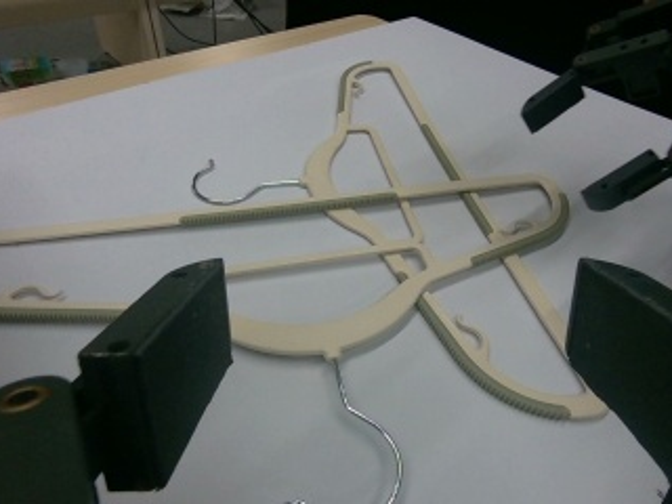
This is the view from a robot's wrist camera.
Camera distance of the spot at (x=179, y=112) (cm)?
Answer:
Approximately 41.2 centimeters.
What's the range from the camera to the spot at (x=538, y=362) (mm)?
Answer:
About 243 millimeters from the camera.
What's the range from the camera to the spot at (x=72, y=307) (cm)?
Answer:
Around 25.1 centimeters.
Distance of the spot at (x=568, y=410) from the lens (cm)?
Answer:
21.9 centimeters from the camera.
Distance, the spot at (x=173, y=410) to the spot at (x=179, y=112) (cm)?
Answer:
Approximately 38.5 centimeters.
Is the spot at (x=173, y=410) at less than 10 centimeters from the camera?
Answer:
yep
